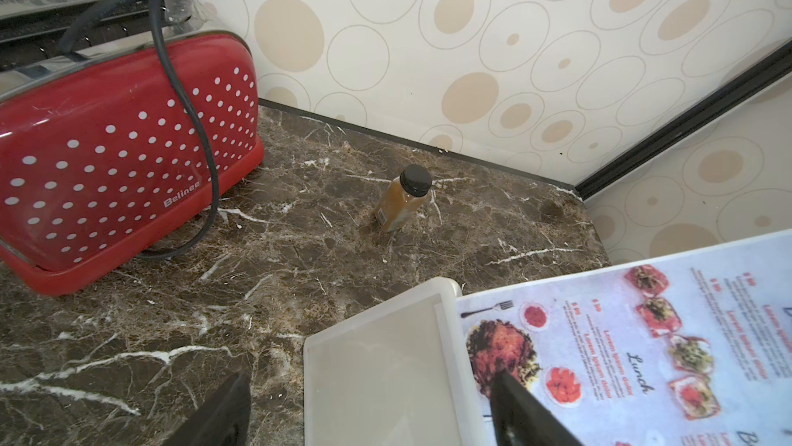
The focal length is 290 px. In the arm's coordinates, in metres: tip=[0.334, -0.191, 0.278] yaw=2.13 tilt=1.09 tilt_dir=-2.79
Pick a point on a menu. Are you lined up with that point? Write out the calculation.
Menu: at (650, 349)
Going straight down, the gripper lands at: (273, 416)
Offset right in the picture: about 0.153 m
Offset up in the picture: about 0.021 m
Picture right, in the arm's axes = (cos(yaw), sin(yaw)) = (cos(2.13), sin(2.13)) = (-0.531, 0.848)
Picture up, in the arm's axes = (-sin(yaw), cos(yaw)) = (-0.848, -0.531)
Move = offset right * picture right + offset up * picture up = 0.153 * (-0.531, 0.848) + 0.021 * (-0.848, -0.531) = (-0.099, 0.119) m
Target = tip + move = (0.334, -0.191) + (-0.099, 0.119) = (0.235, -0.072) m
Length of the move = sqrt((-0.099)^2 + 0.119^2) = 0.155 m
Lined up (within 0.02 m)? 0.155 >= 0.02, so no
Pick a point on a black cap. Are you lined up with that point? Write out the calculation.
Black cap: at (414, 178)
Going straight down, the gripper lands at: (273, 416)
Offset right in the picture: about 0.124 m
Offset up in the picture: about 0.248 m
Picture right, in the arm's axes = (cos(yaw), sin(yaw)) = (cos(2.13), sin(2.13)) = (-0.531, 0.848)
Picture up, in the arm's axes = (-sin(yaw), cos(yaw)) = (-0.848, -0.531)
Move = offset right * picture right + offset up * picture up = 0.124 * (-0.531, 0.848) + 0.248 * (-0.848, -0.531) = (-0.276, -0.027) m
Target = tip + move = (0.334, -0.191) + (-0.276, -0.027) = (0.058, -0.218) m
Length of the move = sqrt((-0.276)^2 + (-0.027)^2) = 0.277 m
Lined up (within 0.02 m)? 0.277 >= 0.02, so no
